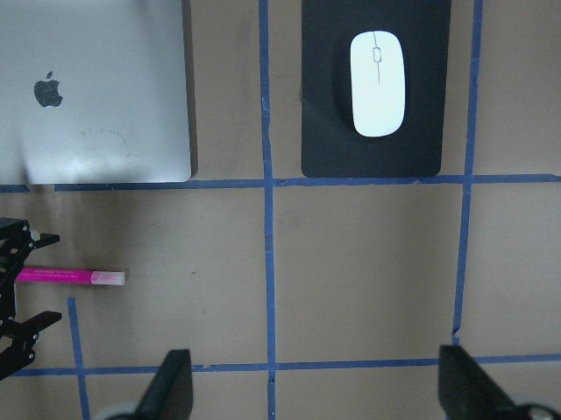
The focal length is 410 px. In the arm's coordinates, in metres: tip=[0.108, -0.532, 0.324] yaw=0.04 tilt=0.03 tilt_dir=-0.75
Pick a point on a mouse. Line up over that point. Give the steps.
Mouse: at (377, 52)
Going straight down, the gripper lands at: (287, 221)
Offset right in the picture ≈ 0.099 m
Offset up in the picture ≈ 0.186 m
Picture right, in the arm's axes = (cos(yaw), sin(yaw)) = (cos(0.04), sin(0.04)) = (0.999, 0.040)
Picture up, in the arm's axes = (-sin(yaw), cos(yaw)) = (-0.040, 0.999)
Move = offset right × picture right + offset up × picture up = 0.099 × (0.999, 0.040) + 0.186 × (-0.040, 0.999) = (0.091, 0.190) m
Goal = tip + move = (0.108, -0.532) + (0.091, 0.190) = (0.199, -0.342) m
Distance to move = √(0.091² + 0.190²) = 0.211 m
Lined up to begin with (within 0.02 m)? 0.211 ≥ 0.02, so no
